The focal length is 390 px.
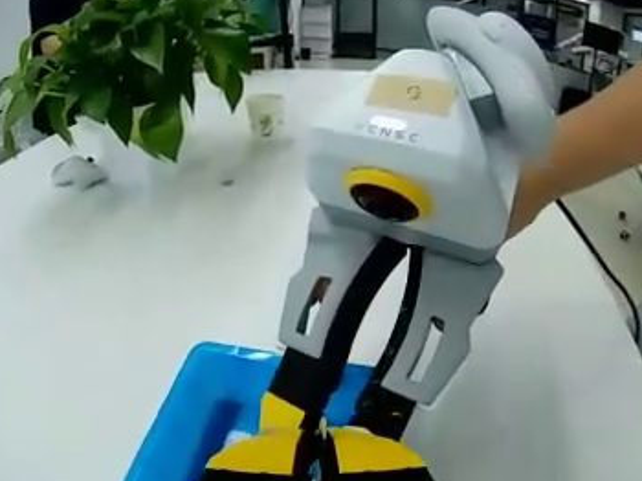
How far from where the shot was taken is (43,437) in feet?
0.644

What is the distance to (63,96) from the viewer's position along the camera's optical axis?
1.229ft

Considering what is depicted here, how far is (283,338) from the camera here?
0.164m

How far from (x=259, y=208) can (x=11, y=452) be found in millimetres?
379

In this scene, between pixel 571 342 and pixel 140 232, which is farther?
pixel 140 232

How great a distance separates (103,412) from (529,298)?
0.373 m

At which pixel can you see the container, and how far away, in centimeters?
(177, 430), 18.4 centimeters

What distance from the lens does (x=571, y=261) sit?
37.7 cm

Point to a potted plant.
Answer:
(131,52)

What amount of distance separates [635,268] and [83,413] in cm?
230.2

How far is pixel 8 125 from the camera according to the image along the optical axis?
1.125 feet

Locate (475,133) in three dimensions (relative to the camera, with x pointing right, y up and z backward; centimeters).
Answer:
(4.4, 3.0, -10.0)

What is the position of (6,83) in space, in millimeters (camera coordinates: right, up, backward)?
(-422, 219, -363)

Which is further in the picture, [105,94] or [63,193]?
[63,193]

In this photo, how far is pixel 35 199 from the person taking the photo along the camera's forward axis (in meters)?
0.534

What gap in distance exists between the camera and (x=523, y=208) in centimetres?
17.5

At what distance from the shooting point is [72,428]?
0.208 m

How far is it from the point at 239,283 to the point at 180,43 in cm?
29.6

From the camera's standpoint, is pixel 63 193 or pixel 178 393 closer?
pixel 178 393
